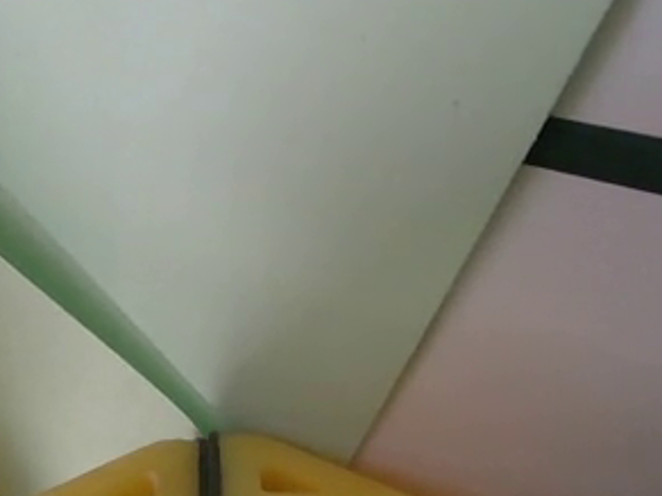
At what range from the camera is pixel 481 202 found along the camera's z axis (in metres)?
0.074

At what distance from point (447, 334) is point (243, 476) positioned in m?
0.022

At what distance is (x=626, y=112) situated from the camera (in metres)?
0.066

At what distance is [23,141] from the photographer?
102 millimetres

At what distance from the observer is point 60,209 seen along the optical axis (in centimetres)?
10.2

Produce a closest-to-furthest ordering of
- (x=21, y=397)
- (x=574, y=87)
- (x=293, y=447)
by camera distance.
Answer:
(x=574, y=87) < (x=293, y=447) < (x=21, y=397)

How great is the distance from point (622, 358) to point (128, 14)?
55 millimetres

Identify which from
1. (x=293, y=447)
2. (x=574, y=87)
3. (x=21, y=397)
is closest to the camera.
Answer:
(x=574, y=87)

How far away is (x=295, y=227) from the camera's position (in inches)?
3.33

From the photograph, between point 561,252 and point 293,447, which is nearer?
point 561,252

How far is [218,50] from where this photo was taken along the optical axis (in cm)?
8.3

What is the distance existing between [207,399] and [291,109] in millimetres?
35

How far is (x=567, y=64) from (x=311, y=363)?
3.8 cm

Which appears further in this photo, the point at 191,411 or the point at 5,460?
the point at 5,460

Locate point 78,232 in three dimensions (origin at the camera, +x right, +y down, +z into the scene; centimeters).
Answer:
(-2.9, -0.2, 10.1)

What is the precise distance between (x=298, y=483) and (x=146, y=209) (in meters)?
0.032

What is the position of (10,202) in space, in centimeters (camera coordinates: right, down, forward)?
(-4.0, -0.5, 10.7)

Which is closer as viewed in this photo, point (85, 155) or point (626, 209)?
point (626, 209)

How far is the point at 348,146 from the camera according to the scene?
7.9 centimetres

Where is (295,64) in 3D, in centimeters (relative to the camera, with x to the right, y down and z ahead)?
(-0.3, -1.6, 7.9)

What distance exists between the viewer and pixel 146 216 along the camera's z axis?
9.5 centimetres

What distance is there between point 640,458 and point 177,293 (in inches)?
1.82

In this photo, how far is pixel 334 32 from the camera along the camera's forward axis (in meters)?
0.076
